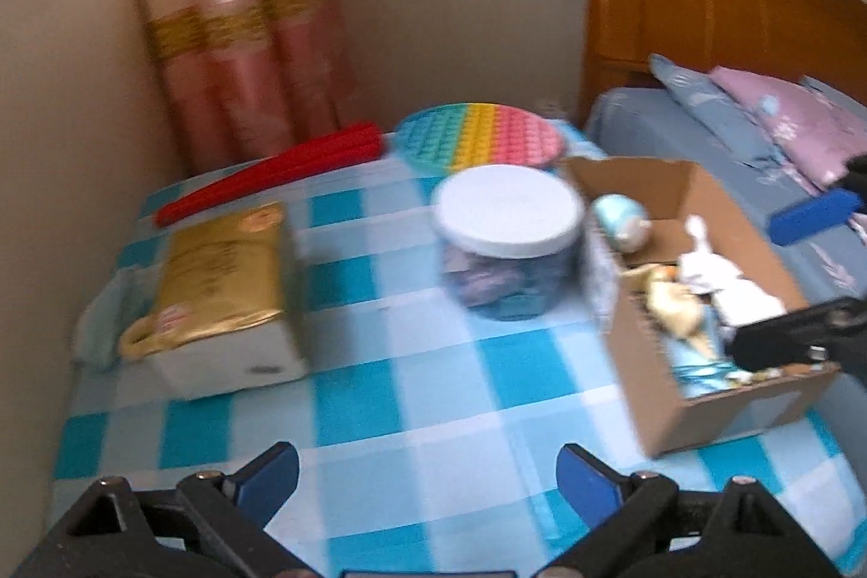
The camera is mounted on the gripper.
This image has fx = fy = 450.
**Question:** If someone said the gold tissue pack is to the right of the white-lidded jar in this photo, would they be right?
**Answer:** no

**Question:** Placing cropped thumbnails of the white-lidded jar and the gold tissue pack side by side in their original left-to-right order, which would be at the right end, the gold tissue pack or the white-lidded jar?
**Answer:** the white-lidded jar

